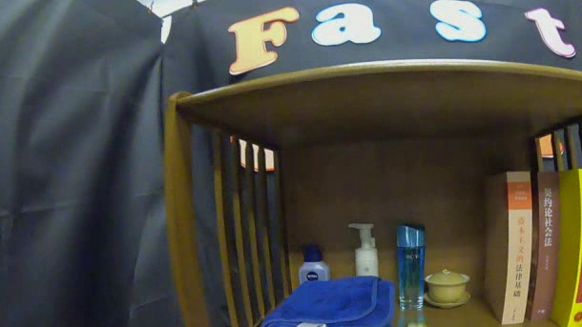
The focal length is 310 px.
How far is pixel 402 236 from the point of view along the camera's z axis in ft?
1.743

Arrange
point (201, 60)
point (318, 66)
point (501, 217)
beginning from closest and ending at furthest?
point (501, 217) → point (318, 66) → point (201, 60)

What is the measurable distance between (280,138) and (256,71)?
675 millimetres

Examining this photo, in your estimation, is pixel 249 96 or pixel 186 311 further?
pixel 249 96

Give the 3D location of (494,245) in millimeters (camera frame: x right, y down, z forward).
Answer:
(367, 154, 460)

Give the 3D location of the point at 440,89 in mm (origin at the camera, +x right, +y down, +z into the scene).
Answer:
(176, -115, 348)

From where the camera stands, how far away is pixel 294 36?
115.1 centimetres

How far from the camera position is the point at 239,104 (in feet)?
1.300

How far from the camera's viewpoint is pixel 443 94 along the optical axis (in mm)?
366

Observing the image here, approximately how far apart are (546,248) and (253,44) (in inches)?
48.39

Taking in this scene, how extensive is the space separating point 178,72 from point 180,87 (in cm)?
9.7

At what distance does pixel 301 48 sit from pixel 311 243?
85.8 centimetres

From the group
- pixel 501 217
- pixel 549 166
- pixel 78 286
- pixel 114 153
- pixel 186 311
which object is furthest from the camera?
pixel 114 153

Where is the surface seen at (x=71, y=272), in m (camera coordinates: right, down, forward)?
(-0.610, 0.278, 0.640)

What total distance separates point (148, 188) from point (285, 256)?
632mm

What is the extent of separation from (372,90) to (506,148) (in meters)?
0.406

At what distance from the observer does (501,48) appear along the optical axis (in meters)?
0.911

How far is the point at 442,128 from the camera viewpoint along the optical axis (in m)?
0.519

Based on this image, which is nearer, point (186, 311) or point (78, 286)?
point (186, 311)

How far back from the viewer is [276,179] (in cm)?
66.2

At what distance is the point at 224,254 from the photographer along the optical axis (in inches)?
16.54

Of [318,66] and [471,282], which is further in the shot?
[318,66]

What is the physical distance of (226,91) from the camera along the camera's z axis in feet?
1.186
